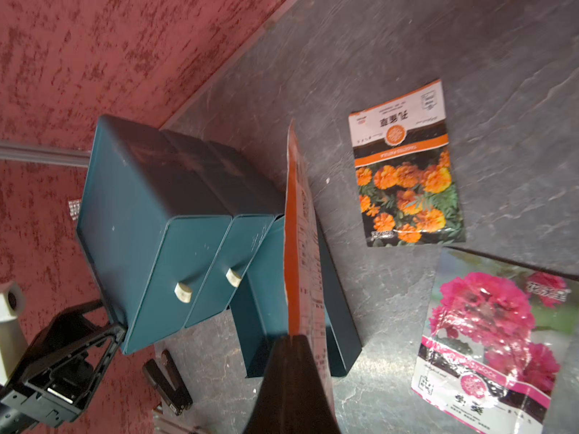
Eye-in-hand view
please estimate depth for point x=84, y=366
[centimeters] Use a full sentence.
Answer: Along the camera's viewing axis, point x=84, y=366 is 27.3 cm out.
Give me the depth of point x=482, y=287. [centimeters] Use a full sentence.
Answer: From the viewpoint of this photo, point x=482, y=287 is 26.0 cm away.
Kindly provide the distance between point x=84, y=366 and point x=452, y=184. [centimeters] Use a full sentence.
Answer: distance from point x=84, y=366 to point x=452, y=184 is roughly 45.4 cm
